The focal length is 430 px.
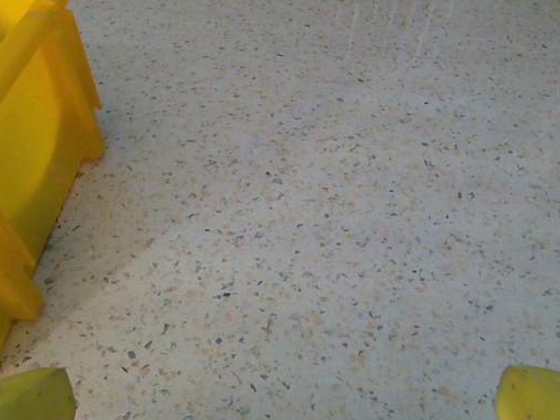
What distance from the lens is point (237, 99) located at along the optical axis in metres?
0.26

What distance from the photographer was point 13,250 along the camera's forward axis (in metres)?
0.14

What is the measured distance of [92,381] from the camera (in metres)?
0.15

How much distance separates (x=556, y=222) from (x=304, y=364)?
0.15m

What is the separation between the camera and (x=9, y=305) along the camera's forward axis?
5.87 inches

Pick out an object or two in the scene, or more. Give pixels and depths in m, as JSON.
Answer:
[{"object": "yellow bin", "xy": [1, 161], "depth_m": 0.141}]

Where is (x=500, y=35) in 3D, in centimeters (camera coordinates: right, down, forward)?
(16.9, -13.4, 33.5)

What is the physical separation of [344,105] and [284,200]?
87 millimetres

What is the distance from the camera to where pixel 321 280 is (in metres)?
0.18

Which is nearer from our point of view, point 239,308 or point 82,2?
point 239,308

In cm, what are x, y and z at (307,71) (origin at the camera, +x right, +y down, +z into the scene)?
(1.8, -9.0, 28.6)

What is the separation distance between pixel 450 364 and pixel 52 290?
16.4 centimetres

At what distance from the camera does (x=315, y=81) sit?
0.28 m

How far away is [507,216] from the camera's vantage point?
216 millimetres

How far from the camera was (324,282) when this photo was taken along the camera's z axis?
0.18 metres

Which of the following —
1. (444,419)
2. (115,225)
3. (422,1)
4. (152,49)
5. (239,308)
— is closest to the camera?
(444,419)

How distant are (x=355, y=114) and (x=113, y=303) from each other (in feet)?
0.56

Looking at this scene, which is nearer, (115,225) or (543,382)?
(543,382)
